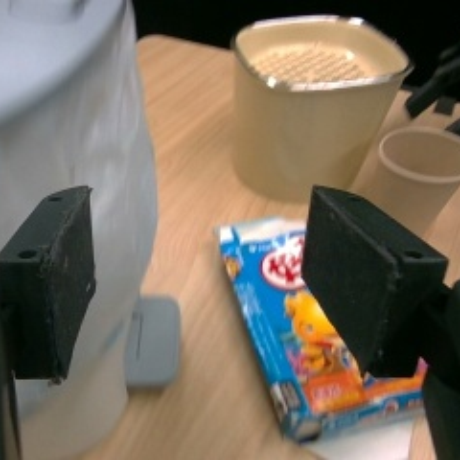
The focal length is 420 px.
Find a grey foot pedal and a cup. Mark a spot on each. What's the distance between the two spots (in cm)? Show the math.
Grey foot pedal: at (154, 334), depth ≈ 29.2 cm
Cup: at (428, 160), depth ≈ 36.7 cm
Gap in the image plane ≈ 27.6 cm
Depth gap = 36.7 - 29.2 = 7.5 cm
Distance = √(gap in the image plane² + depth gap²) = √(27.6² + 7.5²) = 28.6 cm
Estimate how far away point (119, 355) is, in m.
0.24
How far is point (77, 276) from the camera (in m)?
0.09
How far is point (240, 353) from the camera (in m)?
0.31
